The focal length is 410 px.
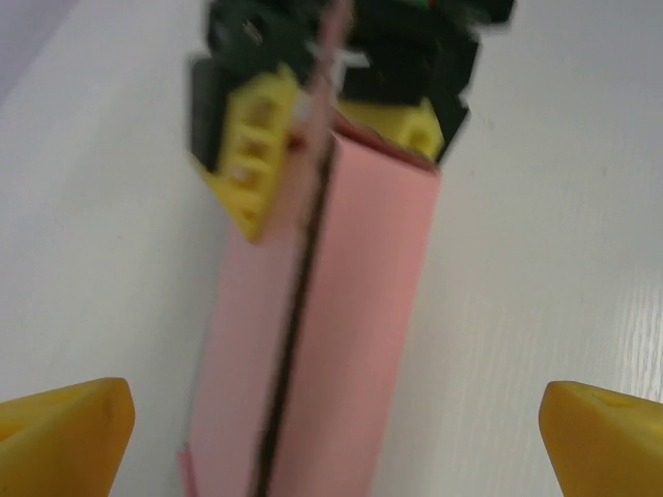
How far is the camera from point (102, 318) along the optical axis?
0.313 metres

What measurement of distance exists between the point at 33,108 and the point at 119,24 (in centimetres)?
14.0

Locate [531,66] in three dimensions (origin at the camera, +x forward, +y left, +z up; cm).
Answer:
(29.5, -14.9, 13.3)

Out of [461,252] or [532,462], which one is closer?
[532,462]

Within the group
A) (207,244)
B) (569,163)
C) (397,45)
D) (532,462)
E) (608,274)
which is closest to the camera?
(397,45)

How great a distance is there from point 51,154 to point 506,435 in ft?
1.548

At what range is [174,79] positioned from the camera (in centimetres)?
40.9

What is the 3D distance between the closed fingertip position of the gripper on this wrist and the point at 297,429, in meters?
0.028

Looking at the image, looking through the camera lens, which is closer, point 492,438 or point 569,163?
point 492,438

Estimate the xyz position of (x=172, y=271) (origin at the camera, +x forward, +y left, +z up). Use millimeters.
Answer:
(312, 120, -18)

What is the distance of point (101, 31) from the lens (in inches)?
19.18

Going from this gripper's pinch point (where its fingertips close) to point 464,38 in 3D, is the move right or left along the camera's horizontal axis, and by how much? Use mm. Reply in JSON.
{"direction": "right", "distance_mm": 47}

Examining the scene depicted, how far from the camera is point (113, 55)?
18.05 inches

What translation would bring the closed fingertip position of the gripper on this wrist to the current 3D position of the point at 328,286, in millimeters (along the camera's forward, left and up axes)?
(19, 2, 24)

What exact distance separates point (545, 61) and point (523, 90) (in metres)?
0.030

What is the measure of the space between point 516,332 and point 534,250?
0.052 metres

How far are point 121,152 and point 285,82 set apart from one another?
325 mm

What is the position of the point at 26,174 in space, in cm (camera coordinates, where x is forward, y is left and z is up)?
(41.2, 31.0, 7.6)

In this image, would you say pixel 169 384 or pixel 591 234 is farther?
pixel 169 384

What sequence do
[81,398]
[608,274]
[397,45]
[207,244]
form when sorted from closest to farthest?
[81,398] < [397,45] < [608,274] < [207,244]

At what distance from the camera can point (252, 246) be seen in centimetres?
15.3

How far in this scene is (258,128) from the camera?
0.407 feet

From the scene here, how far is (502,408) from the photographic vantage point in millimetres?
214

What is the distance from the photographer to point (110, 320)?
1.017ft

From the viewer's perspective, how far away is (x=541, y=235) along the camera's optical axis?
0.245 metres

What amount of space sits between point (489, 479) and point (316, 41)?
0.214 m

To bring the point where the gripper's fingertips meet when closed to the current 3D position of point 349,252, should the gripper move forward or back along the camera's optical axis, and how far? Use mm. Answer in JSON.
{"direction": "forward", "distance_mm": 20}
